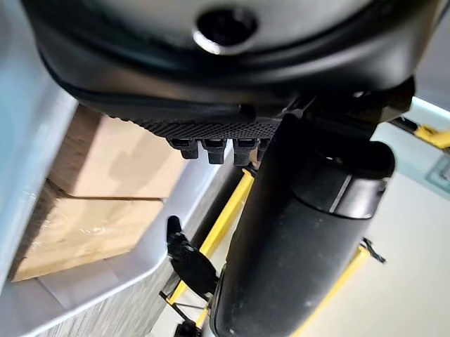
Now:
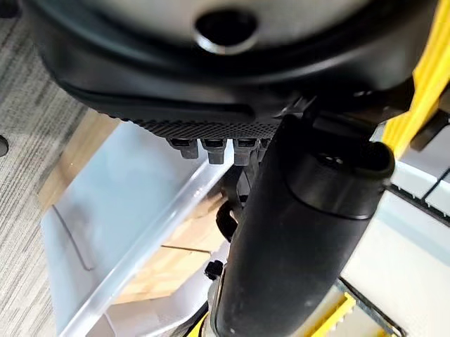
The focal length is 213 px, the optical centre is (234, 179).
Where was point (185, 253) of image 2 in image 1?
[126, 205]
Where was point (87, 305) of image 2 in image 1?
out of view
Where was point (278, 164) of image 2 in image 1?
on the gripper
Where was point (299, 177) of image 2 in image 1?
on the gripper
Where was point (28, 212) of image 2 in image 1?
out of view
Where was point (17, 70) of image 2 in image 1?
out of view
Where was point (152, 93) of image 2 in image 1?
on the gripper
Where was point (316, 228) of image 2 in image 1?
on the gripper
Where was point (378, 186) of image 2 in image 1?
on the gripper
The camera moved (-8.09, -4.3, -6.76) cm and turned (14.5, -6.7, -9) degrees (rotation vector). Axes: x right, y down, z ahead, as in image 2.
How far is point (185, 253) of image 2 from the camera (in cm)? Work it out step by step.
Match in image 1: (126, 205)
Lens distortion: small
Without the rotation = (126, 205) rotated by (-14.5, 6.7, 9) degrees = (144, 244)
Shift in x = 144 - 185 = -41 px
Pixels from centre = 144 - 234 = -90 px
Depth = (focal length * move right - pixels from centre * move ahead) / shift = (213 * (-8.09) - (-90) * (-6.76)) / (-41) = (-1723.17 - 608.4) / (-41) = -2331.57 / (-41) = 56.9 cm
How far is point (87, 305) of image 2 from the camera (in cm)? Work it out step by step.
Match in image 1: out of view, so can't triangulate
Estimated depth: about 32.1 cm
